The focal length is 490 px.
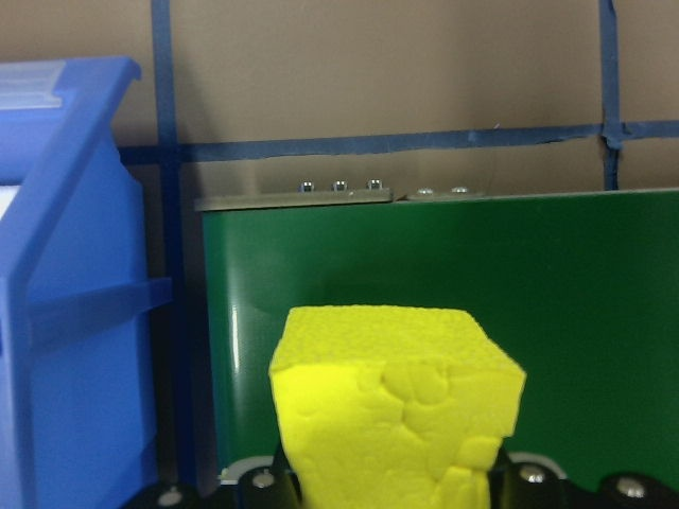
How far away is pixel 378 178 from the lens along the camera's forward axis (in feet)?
0.88

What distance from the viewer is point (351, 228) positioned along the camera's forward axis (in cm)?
19.6

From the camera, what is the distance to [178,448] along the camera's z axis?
0.27 metres

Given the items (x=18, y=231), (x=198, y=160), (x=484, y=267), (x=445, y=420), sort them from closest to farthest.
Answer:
(x=445, y=420) < (x=18, y=231) < (x=484, y=267) < (x=198, y=160)

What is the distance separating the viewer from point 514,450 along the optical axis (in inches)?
7.87

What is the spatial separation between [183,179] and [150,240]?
3.7 cm

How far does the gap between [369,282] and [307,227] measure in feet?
0.11

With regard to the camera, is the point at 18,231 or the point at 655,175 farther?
the point at 655,175

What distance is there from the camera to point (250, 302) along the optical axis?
0.20m

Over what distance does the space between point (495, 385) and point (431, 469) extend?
0.083 ft

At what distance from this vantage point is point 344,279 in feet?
0.65

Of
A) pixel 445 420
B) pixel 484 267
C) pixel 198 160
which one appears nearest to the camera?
pixel 445 420

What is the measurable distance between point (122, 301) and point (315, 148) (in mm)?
125

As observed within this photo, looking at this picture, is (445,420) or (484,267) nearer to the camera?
(445,420)

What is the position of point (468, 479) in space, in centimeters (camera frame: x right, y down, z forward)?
(2.9, 5.3, 11.5)

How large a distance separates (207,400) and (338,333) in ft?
0.55

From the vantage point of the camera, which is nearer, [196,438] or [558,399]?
[558,399]

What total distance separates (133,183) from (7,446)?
145 millimetres

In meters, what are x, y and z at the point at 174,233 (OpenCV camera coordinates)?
(-0.091, -0.011, 0.265)

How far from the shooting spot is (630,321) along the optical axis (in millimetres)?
201

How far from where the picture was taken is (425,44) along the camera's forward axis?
26.5cm

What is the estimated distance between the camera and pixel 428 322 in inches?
5.28

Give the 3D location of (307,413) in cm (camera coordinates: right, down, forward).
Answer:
(-0.8, 3.6, 11.2)
